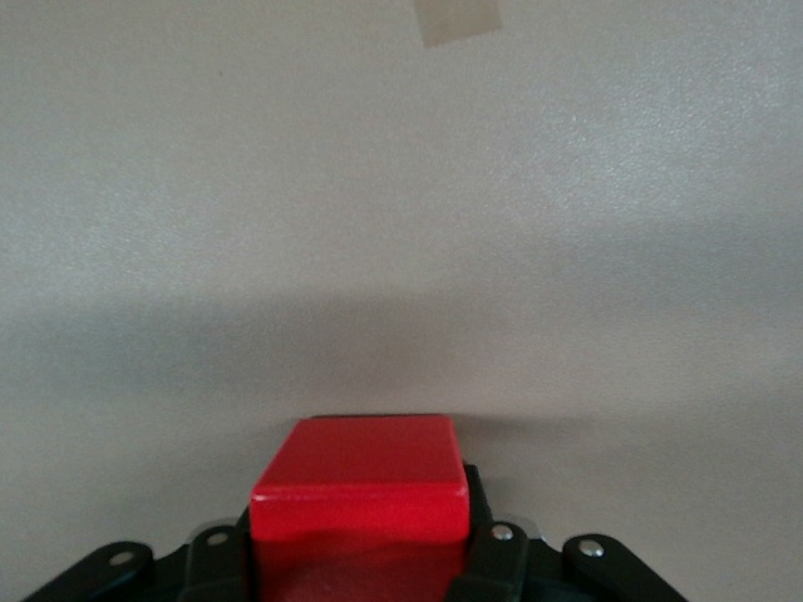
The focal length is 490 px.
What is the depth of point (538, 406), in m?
0.149
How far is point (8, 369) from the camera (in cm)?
15.2
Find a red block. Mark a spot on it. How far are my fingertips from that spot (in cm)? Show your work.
Where the fingertips would meet: at (374, 490), depth ≈ 16.4 cm
Red block: at (360, 498), depth ≈ 11.0 cm
Ahead = object depth − fingertip depth = 11.0 − 16.4 = -5.4 cm
Right of the fingertips ≈ 0.0 cm
Down from the fingertips ≈ -1.9 cm
Distance = √(ahead² + right² + down²) = √((-5.4)² + 0.0² + (-1.9)²) = 5.7 cm
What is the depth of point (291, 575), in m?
0.113
